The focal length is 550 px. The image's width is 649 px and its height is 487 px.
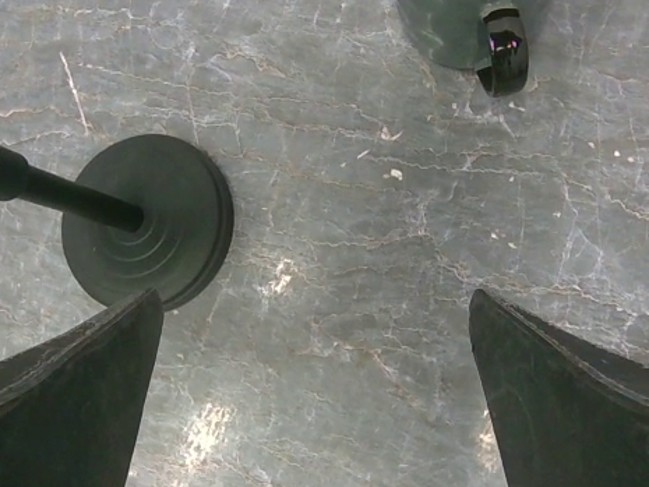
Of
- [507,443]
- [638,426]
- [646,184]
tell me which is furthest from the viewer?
[646,184]

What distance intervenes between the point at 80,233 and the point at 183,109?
101mm

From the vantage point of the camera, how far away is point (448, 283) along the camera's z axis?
298mm

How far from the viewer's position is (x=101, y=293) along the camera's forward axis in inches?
12.95

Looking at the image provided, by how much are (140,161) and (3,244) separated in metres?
0.121

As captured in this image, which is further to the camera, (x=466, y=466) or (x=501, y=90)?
(x=466, y=466)

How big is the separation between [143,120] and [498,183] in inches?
8.96

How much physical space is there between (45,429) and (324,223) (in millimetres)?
238

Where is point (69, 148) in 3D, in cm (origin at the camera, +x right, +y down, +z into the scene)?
(-17.3, -6.4, 36.6)

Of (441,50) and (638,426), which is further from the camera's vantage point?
(441,50)

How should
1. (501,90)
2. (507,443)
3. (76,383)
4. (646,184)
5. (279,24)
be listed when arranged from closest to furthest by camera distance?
(76,383)
(507,443)
(501,90)
(646,184)
(279,24)

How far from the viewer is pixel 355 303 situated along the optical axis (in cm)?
30.8

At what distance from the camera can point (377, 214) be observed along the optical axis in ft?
1.024

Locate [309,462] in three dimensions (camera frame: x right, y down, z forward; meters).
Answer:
(-0.008, 0.120, 0.302)

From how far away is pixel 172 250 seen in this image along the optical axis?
321mm

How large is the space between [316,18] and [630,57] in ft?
0.597

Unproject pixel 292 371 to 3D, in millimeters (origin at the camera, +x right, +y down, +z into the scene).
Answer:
(-18, 72, 311)

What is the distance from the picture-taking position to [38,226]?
0.363 metres

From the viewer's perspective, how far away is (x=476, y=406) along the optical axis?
11.27 inches

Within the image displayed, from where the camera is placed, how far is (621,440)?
7.7 centimetres

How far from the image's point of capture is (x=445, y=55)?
0.294 meters

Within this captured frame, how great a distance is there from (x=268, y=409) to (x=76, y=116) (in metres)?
0.235
